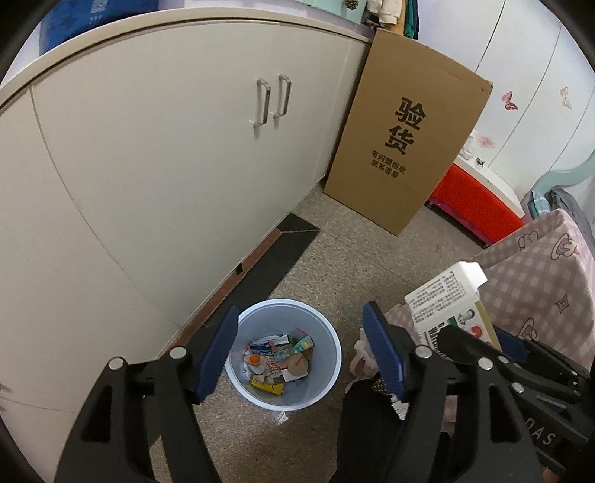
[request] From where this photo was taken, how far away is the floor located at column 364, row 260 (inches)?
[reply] About 36.5 inches.
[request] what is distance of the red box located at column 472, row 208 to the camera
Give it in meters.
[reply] About 1.024 meters.
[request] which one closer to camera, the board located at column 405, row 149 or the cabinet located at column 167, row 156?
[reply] The cabinet.
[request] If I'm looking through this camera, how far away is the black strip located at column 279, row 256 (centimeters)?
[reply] About 86.8 centimeters.
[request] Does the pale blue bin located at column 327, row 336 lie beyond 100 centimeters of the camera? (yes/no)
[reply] No.
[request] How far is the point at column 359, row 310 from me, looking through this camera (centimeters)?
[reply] About 79.5 centimeters.
